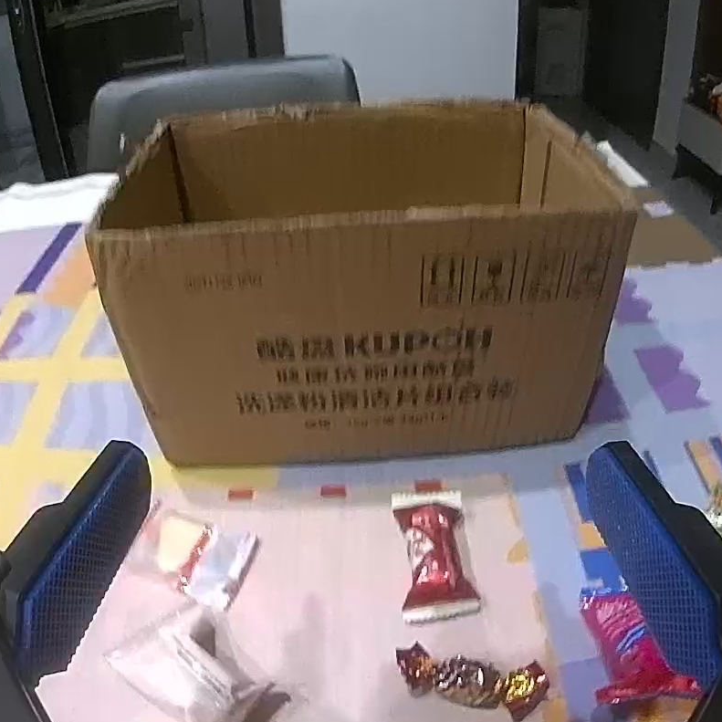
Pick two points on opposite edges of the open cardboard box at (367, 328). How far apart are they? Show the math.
Physical size ≈ 20.3 cm
Edges: (354, 103), (375, 459)
Apparent size = √((375 - 354)² + (459 - 103)²) = 357 px
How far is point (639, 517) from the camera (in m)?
0.08
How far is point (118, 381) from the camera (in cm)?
35.1
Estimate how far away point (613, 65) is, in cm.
283.7
